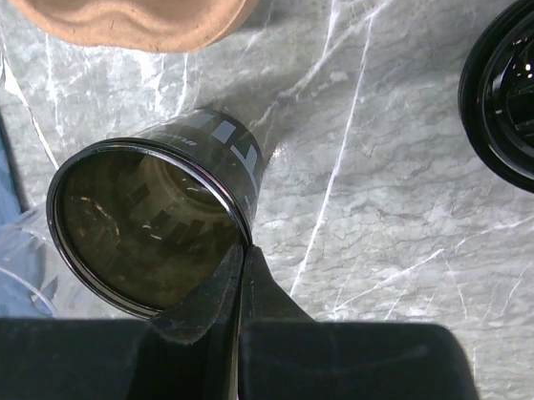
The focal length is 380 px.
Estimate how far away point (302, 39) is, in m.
0.197
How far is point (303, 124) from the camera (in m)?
0.220
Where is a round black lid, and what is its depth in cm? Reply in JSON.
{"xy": [519, 87], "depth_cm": 16.5}
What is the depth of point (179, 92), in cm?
22.2
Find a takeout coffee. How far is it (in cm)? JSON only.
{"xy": [152, 221], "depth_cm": 20.8}
